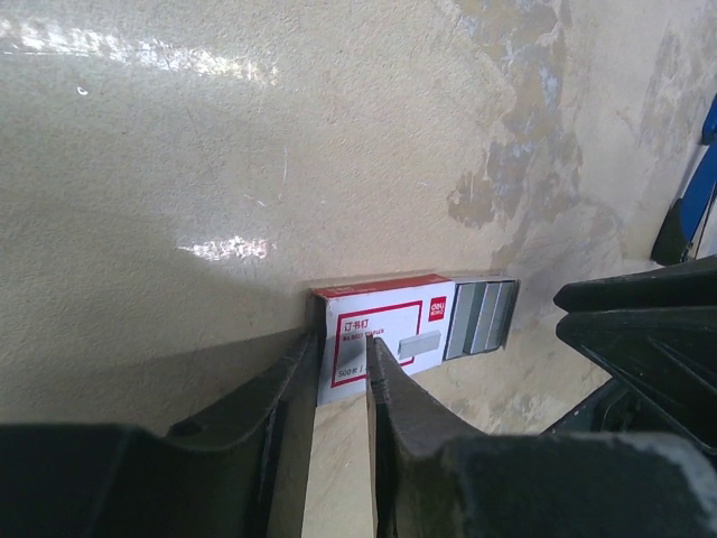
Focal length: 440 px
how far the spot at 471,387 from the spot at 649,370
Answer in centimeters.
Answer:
8.5 centimeters
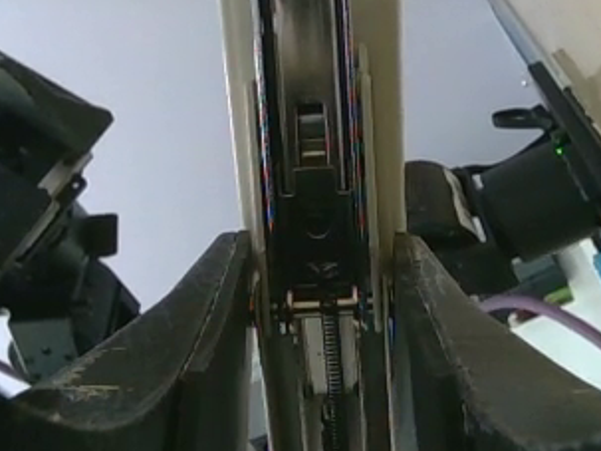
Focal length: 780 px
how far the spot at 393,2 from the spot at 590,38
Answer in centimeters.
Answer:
18.2 centimeters
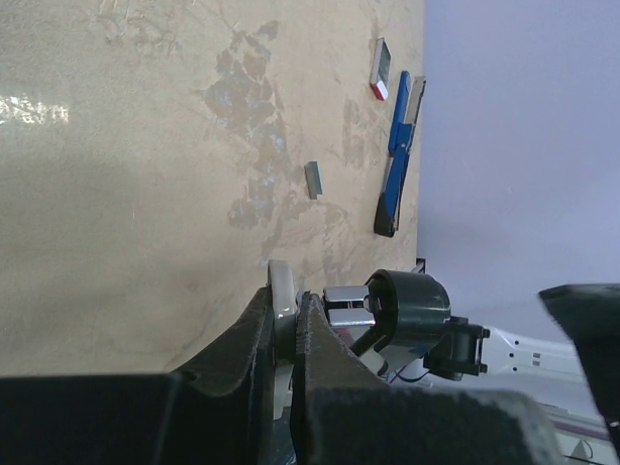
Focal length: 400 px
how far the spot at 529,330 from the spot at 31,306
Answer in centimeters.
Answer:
84.7 centimeters
